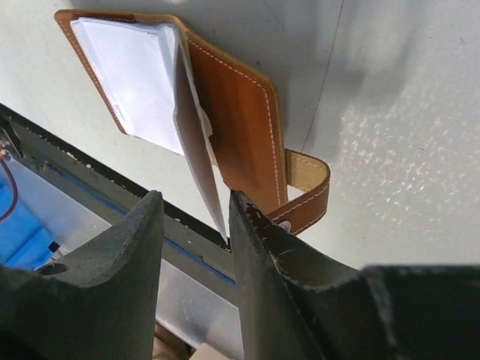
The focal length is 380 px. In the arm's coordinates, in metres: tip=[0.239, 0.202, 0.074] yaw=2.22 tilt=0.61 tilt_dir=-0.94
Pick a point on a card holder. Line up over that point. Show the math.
Card holder: at (260, 167)
Spot straight below the gripper: (259, 118)
Offset right in the image ≈ 0.005 m
Offset up in the image ≈ -0.034 m
Image right, in the arm's axes = (cos(yaw), sin(yaw)) = (cos(2.22), sin(2.22)) = (-0.605, 0.797)
Image up, in the arm's axes = (-sin(yaw), cos(yaw)) = (-0.797, -0.605)
Move = offset right · image right + offset up · image up = 0.005 · (-0.605, 0.797) + (-0.034) · (-0.797, -0.605) = (0.024, 0.025) m
Target = tip + move = (0.239, 0.202) + (0.024, 0.025) = (0.263, 0.227) m
Distance to move = √(0.024² + 0.025²) = 0.035 m
Lined up before the move (within 0.02 m)? 0.035 ≥ 0.02, so no
